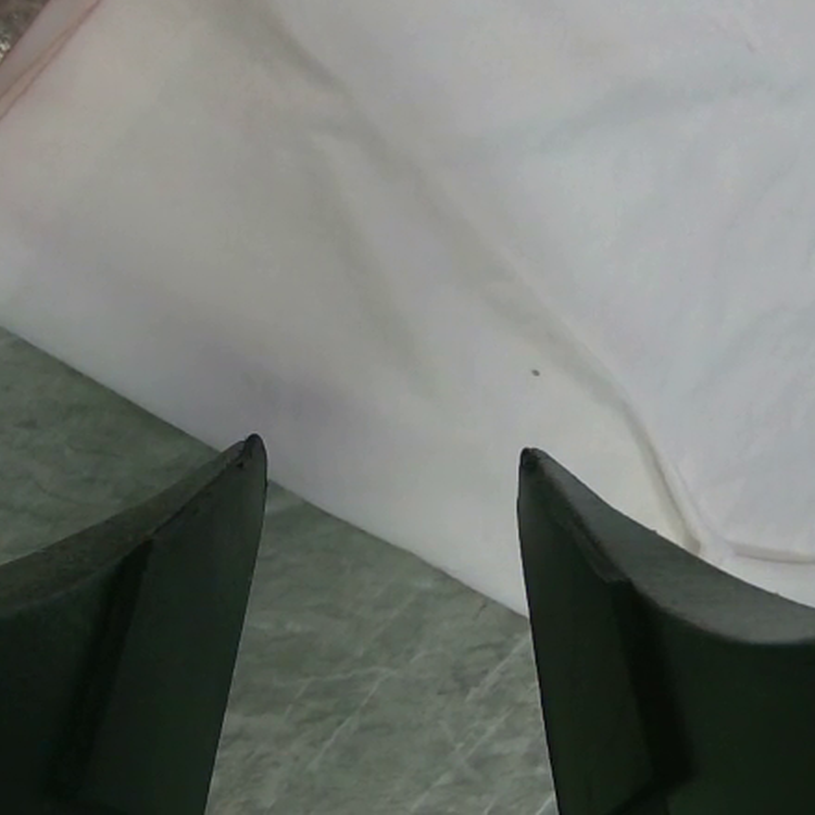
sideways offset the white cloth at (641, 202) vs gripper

About 100 millimeters to the right.

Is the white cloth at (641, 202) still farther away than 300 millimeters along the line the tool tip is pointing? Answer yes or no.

no

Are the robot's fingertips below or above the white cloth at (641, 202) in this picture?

In the picture, the robot's fingertips are below the white cloth at (641, 202).

